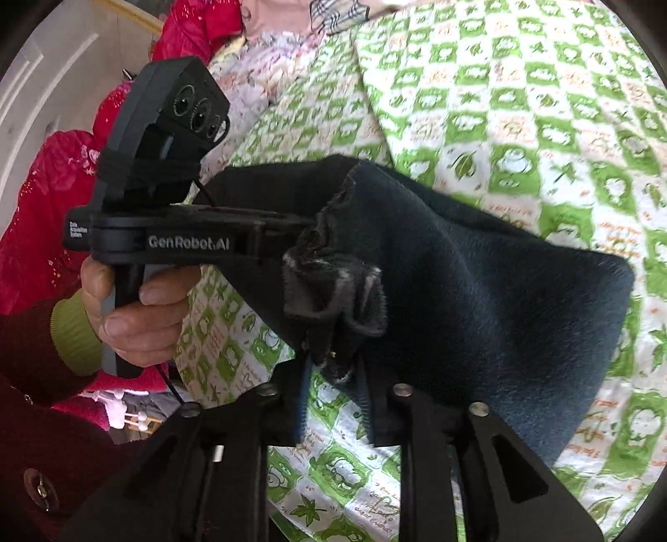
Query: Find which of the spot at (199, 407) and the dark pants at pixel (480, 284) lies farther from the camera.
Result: dark pants at pixel (480, 284)
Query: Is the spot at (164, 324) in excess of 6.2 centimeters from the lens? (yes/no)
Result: Yes.
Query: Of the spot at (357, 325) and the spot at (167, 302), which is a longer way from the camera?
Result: spot at (167, 302)
